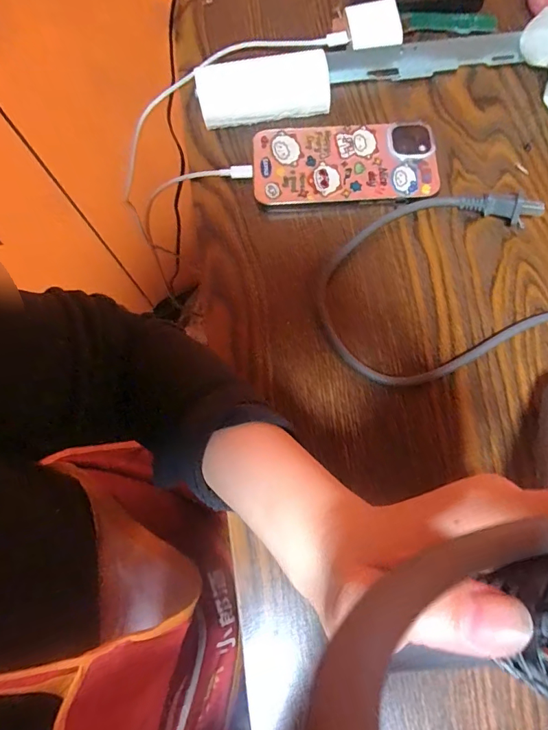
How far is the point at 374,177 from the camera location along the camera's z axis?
342mm

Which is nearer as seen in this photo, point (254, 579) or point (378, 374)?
point (254, 579)

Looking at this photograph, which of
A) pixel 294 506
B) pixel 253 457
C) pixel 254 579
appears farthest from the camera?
pixel 254 579

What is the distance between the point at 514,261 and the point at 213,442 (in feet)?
0.862

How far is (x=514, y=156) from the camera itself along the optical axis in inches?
13.50

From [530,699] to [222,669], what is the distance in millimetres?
237

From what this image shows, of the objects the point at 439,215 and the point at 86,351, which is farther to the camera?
the point at 439,215

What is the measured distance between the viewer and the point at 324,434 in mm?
302

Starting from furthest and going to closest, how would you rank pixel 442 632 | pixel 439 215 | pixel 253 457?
pixel 439 215 > pixel 253 457 > pixel 442 632

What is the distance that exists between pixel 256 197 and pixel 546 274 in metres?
0.230

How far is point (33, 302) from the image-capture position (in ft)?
0.859

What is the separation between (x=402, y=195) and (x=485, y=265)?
0.273ft

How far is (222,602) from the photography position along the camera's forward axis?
14.52 inches

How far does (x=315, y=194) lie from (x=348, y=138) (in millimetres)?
54

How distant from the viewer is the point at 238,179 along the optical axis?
1.191ft

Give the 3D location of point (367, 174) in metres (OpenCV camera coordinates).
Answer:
(0.075, -0.147, 0.343)

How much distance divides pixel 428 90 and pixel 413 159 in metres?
0.077

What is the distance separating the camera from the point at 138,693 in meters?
0.242

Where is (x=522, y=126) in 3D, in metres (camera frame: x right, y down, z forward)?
(0.205, -0.194, 0.352)

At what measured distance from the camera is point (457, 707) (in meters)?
0.241

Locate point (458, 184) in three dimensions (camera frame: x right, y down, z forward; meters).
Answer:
(0.149, -0.144, 0.345)

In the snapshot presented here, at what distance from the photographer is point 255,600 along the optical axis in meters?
0.271

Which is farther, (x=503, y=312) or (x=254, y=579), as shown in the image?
(x=503, y=312)
